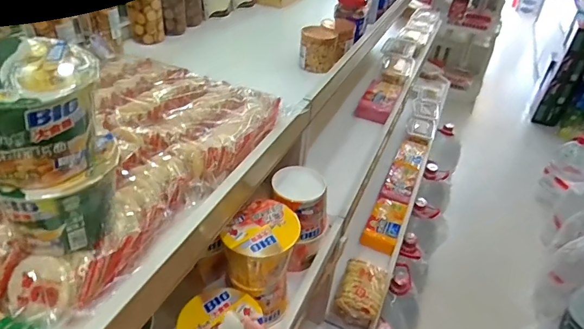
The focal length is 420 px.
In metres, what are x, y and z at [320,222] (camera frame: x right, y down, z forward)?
(0.061, 0.124, 0.897)

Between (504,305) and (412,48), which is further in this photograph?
(412,48)

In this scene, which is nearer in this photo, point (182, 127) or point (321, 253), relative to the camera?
point (182, 127)

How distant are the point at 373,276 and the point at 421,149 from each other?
3.099 feet

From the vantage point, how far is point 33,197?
0.433 meters

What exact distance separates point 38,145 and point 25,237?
0.140 metres

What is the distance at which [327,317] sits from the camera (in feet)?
4.381

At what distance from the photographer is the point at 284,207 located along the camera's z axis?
2.686 ft

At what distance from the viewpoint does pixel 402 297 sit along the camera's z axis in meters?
1.514

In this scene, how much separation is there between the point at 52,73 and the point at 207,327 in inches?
19.18

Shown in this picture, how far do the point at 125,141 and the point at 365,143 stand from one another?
101.8 centimetres

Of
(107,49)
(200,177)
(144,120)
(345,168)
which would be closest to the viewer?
(200,177)

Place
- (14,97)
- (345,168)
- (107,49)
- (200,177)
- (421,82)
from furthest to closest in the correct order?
(421,82), (345,168), (107,49), (200,177), (14,97)

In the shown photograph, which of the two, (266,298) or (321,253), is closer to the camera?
(266,298)

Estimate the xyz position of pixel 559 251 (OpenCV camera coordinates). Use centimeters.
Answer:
(117.3, 38.2, 183.9)

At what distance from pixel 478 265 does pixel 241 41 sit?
4.807ft

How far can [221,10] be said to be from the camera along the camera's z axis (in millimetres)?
1449

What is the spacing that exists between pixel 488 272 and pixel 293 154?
1437 millimetres

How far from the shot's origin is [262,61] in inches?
60.25

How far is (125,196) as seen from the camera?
620 mm

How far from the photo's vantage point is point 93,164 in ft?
1.567

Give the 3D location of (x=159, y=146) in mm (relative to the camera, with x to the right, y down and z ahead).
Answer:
(-221, -30, 697)

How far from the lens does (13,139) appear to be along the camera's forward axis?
38.5cm
